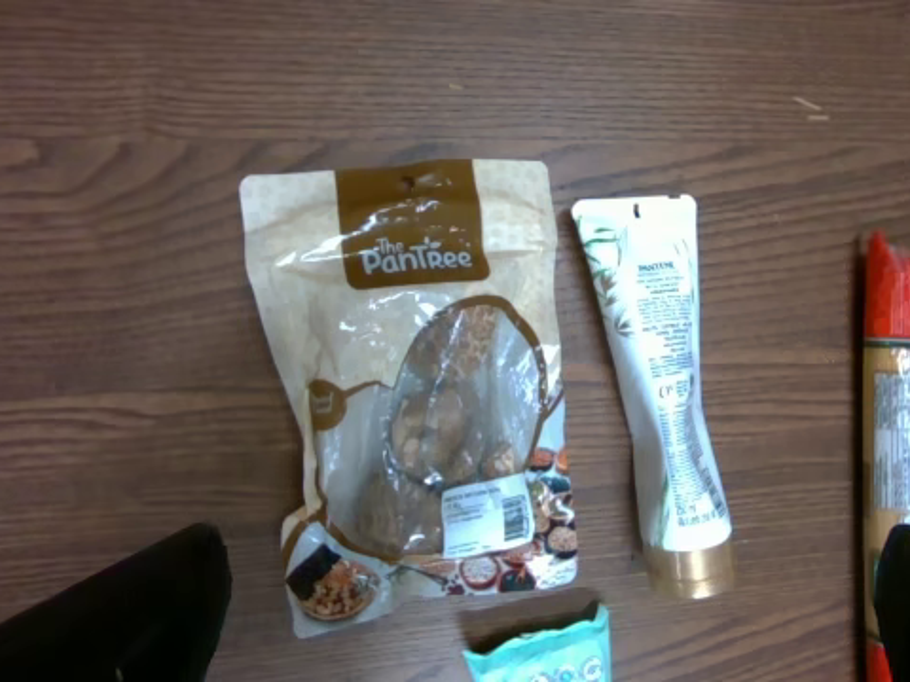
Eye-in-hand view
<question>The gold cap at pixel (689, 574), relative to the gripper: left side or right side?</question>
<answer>right</answer>
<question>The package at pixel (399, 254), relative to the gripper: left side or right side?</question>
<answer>left</answer>
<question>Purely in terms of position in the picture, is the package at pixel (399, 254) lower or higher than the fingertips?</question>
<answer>Higher.</answer>
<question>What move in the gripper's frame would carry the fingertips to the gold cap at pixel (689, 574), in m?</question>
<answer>0.074 to the right, then 0.170 down, then 0.157 forward</answer>
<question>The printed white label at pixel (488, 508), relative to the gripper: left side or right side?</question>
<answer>left</answer>
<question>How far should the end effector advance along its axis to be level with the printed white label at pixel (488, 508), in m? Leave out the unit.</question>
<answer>0.175</answer>
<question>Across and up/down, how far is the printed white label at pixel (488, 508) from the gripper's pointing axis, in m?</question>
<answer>0.028 to the left, then 0.142 down</answer>
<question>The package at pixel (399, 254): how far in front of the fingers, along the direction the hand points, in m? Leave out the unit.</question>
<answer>0.214</answer>
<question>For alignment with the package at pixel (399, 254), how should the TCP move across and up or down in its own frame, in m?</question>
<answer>0.069 to the left, then 0.020 down</answer>
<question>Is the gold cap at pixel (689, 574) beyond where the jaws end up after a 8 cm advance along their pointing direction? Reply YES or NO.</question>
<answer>YES.</answer>
